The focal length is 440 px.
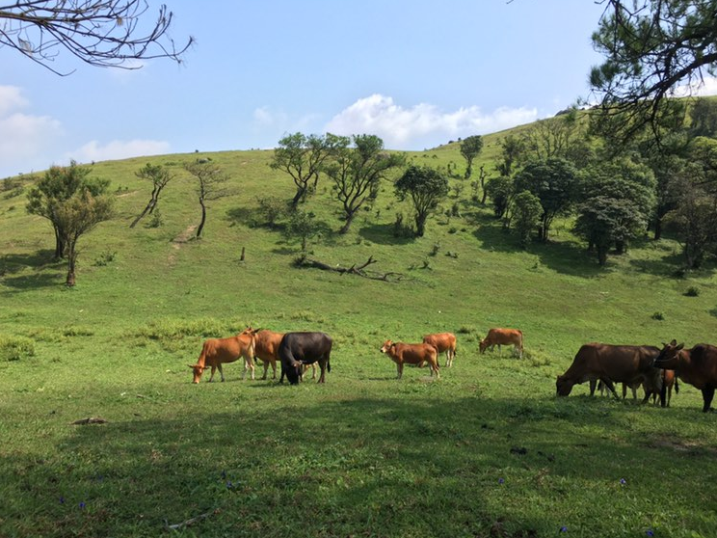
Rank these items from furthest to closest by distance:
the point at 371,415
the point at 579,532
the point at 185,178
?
1. the point at 185,178
2. the point at 371,415
3. the point at 579,532

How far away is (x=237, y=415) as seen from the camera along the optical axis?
958cm

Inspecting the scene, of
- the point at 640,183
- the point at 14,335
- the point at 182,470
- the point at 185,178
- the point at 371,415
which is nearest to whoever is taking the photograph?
the point at 182,470

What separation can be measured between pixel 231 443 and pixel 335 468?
6.83 feet

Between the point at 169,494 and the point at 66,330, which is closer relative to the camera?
the point at 169,494

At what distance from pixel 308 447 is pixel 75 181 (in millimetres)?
39845

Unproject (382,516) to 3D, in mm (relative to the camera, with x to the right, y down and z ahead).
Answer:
(269, 2822, 5063)

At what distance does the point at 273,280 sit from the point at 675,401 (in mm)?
28419

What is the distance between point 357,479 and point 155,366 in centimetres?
1428

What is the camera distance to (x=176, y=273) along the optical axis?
36170mm

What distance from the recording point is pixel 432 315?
30.7 meters

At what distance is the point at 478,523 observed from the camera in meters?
4.93

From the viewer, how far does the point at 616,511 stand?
207 inches

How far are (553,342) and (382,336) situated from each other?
34.2 feet

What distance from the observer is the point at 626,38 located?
8.84 m

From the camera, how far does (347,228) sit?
49.5m

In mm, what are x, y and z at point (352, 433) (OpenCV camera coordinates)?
(-115, 2987, 8063)

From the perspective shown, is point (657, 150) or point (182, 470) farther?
point (657, 150)

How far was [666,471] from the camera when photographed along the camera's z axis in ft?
21.7

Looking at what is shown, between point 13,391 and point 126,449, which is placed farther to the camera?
point 13,391

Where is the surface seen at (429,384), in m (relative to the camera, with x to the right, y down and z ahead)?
(2.30, 3.75, 14.43)

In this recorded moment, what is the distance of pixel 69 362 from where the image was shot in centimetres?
1777

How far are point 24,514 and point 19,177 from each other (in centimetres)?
8344
